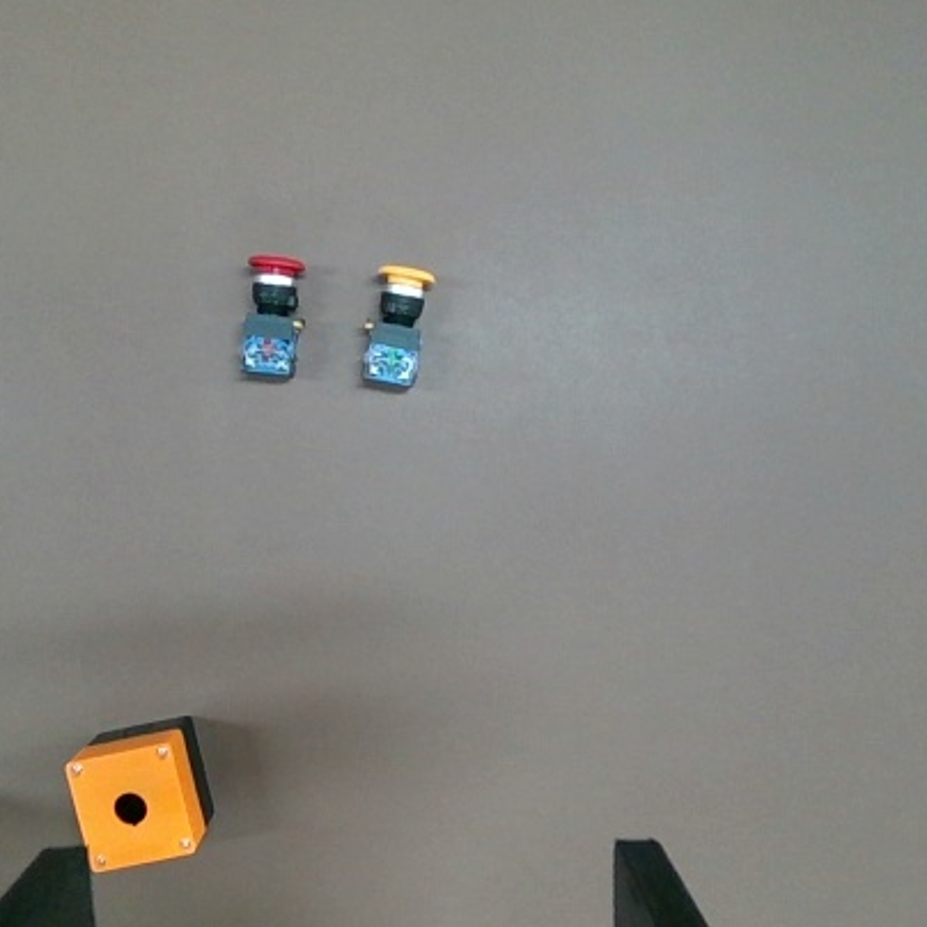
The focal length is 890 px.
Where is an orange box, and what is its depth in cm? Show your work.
Pixel: (138, 783)
Edge pixels: (76, 810), (204, 780)
Span in pixels = sqrt((204 - 76)**2 + (810 - 780)**2) = 131 px
Actual span ~ 8.4 cm
Depth = focal length * actual span / span in pixels = 890 * 8.4 / 131 = 57.1 cm
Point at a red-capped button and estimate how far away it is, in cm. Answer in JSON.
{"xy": [271, 262], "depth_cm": 58.4}
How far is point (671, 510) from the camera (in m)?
0.63
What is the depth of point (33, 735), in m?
0.64
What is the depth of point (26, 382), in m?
0.62
